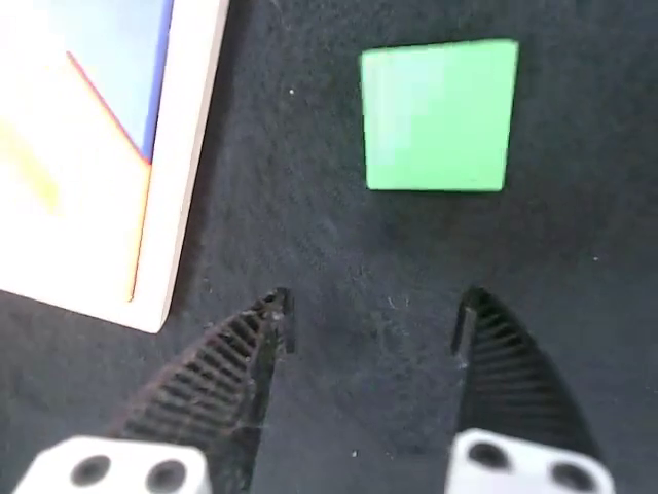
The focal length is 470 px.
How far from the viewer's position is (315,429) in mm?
186

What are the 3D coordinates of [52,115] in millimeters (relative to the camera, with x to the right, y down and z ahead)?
(-73, -34, 127)

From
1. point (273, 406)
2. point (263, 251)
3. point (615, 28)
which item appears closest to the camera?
point (615, 28)

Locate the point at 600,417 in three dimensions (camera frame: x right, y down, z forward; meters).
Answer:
(0.105, 0.067, 0.177)

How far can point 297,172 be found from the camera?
13.5cm

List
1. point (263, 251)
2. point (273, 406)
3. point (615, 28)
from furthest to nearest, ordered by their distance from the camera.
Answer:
point (273, 406) → point (263, 251) → point (615, 28)

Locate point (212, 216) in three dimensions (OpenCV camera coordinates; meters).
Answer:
(-0.034, -0.007, 0.143)

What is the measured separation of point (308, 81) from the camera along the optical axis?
0.123m

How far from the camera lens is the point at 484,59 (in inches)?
4.32

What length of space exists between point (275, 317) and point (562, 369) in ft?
0.371

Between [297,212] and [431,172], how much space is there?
0.137 feet

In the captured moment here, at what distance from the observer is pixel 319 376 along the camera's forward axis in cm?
17.2

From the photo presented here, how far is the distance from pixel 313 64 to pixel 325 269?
0.062 meters

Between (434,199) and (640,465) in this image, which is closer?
(434,199)

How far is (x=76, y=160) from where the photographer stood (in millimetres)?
132

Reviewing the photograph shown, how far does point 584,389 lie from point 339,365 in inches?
3.53

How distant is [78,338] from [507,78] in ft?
0.526

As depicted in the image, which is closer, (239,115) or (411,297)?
(239,115)

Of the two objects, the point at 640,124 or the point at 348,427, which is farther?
the point at 348,427

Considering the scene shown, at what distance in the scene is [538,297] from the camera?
0.153m

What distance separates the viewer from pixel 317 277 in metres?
0.152

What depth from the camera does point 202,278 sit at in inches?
6.05

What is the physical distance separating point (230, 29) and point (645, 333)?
0.532 feet
